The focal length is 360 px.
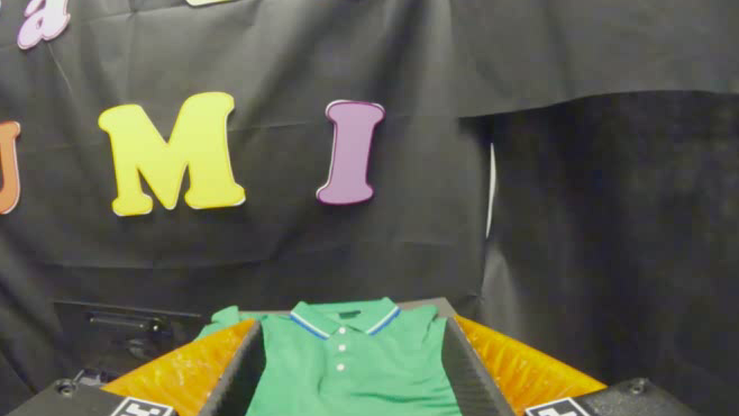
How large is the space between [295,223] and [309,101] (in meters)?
0.335

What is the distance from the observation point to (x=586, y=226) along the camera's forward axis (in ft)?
1.918

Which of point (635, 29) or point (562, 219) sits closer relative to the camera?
point (635, 29)

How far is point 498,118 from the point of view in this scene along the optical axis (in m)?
0.798

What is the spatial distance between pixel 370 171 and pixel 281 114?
0.871 ft

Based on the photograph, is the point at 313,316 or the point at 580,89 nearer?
the point at 580,89

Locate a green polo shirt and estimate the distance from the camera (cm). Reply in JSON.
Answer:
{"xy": [350, 374], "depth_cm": 37.2}

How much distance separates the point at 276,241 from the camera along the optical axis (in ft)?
2.859

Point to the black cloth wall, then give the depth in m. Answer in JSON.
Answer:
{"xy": [620, 223], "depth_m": 0.502}

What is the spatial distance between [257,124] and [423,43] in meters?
0.469

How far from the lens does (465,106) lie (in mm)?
771

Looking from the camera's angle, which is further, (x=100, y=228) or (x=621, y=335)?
(x=100, y=228)

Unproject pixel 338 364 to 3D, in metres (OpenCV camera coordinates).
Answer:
(-0.035, 0.215, 0.393)

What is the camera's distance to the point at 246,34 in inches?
28.44

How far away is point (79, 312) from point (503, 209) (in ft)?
3.229

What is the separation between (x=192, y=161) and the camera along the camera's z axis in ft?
2.511

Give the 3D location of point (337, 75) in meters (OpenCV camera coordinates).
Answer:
(-0.075, -0.355, 0.800)

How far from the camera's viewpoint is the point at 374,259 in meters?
0.925

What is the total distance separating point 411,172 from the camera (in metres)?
0.879
